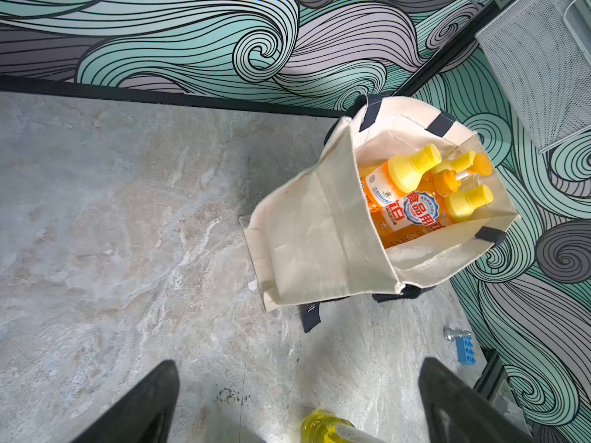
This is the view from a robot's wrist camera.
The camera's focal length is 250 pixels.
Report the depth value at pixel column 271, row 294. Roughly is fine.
about 0.36 meters
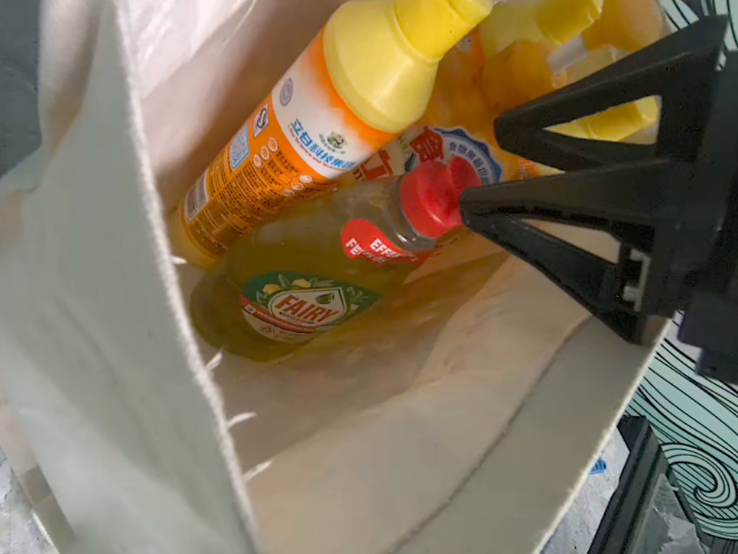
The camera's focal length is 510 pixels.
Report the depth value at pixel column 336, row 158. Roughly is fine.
about 0.24 meters
